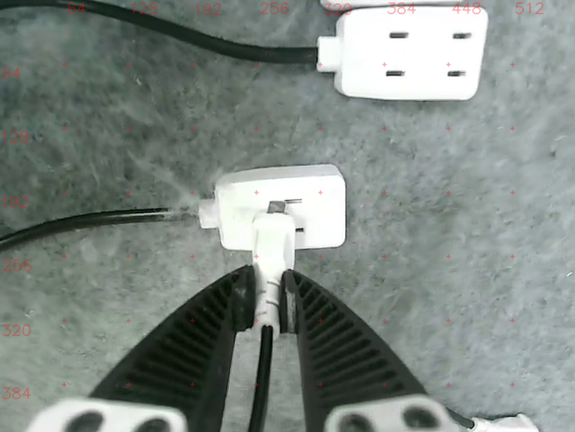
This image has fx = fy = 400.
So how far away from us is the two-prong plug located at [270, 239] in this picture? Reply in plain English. Along the camera's viewing axis, the two-prong plug located at [270, 239] is 5.4 inches out.
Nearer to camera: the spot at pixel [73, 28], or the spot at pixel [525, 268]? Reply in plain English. When the spot at pixel [73, 28] and the spot at pixel [525, 268] are compared by distance to the camera, the closer is the spot at pixel [73, 28].
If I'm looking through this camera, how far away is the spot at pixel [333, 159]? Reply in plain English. From where the picture was taken, the spot at pixel [333, 159] is about 6.6 inches away.
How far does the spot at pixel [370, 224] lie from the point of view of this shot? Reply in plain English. The camera's distance to the spot at pixel [370, 224] comes out to 7.2 inches.
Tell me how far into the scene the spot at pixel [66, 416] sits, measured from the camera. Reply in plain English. From where the picture was taken, the spot at pixel [66, 416] is about 2.7 inches away.
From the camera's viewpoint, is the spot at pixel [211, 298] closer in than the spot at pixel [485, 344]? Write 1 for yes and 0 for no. 1
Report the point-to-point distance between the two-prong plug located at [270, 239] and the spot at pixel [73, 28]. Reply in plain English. The straight-line distance between the two-prong plug located at [270, 239] and the spot at pixel [73, 28] is 3.9 inches.
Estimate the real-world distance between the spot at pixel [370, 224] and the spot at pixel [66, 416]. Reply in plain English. A straight line from the spot at pixel [370, 224] to the spot at pixel [66, 416] would be 5.4 inches long.
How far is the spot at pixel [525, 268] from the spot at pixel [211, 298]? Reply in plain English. The actual distance between the spot at pixel [525, 268] and the spot at pixel [211, 298] is close to 6.5 inches.
